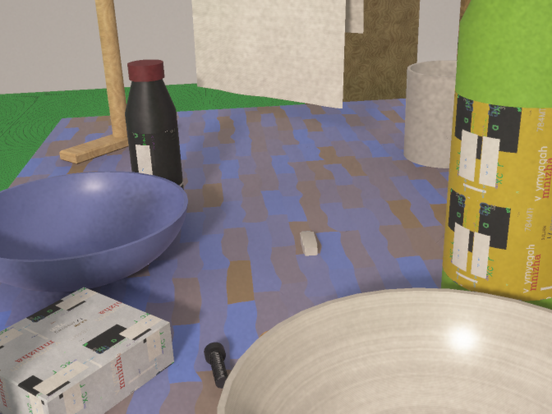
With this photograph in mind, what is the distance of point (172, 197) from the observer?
1.785 feet

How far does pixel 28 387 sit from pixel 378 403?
0.176 meters

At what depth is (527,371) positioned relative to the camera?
328 millimetres

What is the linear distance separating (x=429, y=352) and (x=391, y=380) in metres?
0.025

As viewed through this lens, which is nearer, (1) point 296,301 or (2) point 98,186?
(1) point 296,301

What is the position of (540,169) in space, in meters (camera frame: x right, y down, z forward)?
(0.136, -0.019, 0.343)

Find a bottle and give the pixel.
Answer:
(152, 122)

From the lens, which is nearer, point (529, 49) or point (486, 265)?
point (529, 49)

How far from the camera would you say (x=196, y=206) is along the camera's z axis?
0.623m

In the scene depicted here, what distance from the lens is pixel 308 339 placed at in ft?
1.087

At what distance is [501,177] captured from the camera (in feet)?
1.152

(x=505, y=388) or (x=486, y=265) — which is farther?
(x=486, y=265)

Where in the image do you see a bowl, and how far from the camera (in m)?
[71,229], 0.562 m

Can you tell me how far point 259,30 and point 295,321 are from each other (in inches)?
14.17

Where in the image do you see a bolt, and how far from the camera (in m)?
(217, 362), 0.381 m

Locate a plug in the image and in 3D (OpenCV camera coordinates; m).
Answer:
(308, 243), at (0.025, 0.029, 0.524)

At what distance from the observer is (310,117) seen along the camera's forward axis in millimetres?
901

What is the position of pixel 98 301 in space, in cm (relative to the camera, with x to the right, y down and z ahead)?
(-10.9, 5.8, 40.9)

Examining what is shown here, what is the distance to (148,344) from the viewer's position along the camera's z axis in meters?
0.375

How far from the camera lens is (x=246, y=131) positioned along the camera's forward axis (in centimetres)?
84.7

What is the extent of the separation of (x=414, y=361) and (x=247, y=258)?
0.669 ft
